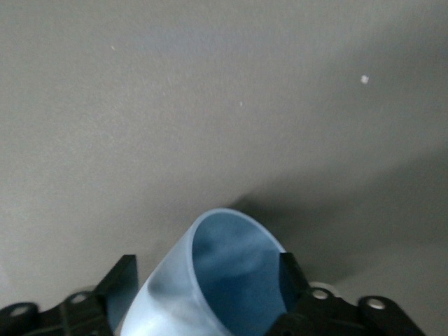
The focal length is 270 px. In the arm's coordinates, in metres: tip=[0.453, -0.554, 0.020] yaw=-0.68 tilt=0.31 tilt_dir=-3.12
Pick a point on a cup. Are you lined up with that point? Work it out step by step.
Cup: at (210, 281)
Spot straight below the gripper: (214, 262)
Gap right in the image ≈ -0.003 m
Gap up in the image ≈ -0.013 m
Image right, in the arm's axes = (cos(yaw), sin(yaw)) = (cos(-0.68), sin(-0.68)) = (0.778, -0.629)
Image up, in the arm's axes = (-sin(yaw), cos(yaw)) = (0.629, 0.778)
Move = gap right × image right + gap up × image up = -0.003 × (0.778, -0.629) + (-0.013) × (0.629, 0.778) = (-0.011, -0.008) m
New position = tip + move = (0.453, -0.554) + (-0.011, -0.008) = (0.442, -0.562) m
Length of the move = √((-0.011)² + (-0.008)²) = 0.014 m
Lined up (within 0.02 m)? 0.014 < 0.02, so yes
